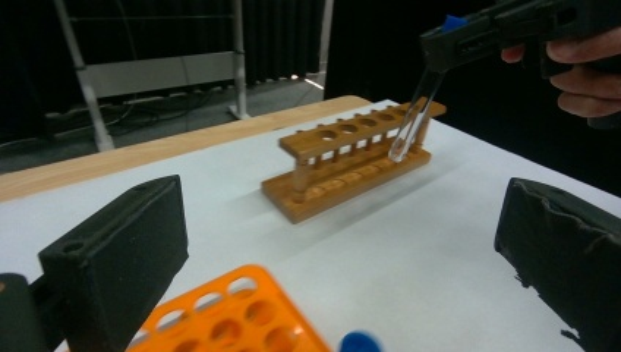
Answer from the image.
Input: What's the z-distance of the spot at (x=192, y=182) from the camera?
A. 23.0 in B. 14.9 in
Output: B
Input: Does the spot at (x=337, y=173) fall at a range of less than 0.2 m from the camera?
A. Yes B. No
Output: B
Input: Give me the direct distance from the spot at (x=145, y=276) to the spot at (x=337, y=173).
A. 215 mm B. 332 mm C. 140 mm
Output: B
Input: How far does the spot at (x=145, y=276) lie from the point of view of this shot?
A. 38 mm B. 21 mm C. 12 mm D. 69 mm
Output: D
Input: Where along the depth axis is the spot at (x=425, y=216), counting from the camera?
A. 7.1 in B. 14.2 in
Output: B
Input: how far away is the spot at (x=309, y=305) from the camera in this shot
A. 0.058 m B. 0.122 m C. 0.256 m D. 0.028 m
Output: C
